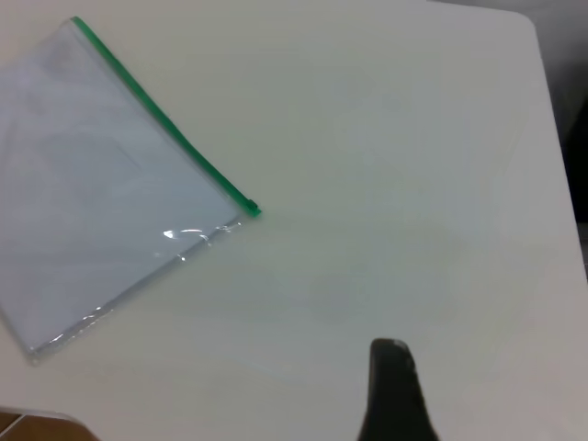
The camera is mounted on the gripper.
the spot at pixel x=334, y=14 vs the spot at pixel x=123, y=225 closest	spot at pixel x=123, y=225
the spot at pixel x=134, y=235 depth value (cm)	52.1
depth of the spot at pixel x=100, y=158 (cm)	56.3
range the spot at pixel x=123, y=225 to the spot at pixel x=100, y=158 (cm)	8.4
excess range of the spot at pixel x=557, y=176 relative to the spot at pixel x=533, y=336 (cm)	9.6
